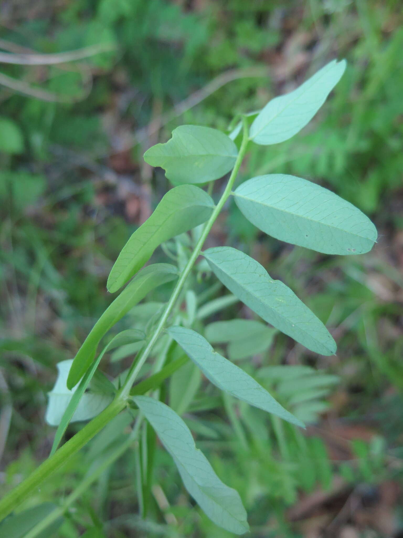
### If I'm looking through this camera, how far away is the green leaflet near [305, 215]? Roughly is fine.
10 cm

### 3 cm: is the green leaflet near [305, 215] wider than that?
nope

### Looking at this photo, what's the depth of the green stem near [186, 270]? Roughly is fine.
11 cm

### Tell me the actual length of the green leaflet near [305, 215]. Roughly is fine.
3 cm

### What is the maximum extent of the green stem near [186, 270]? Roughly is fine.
6 cm

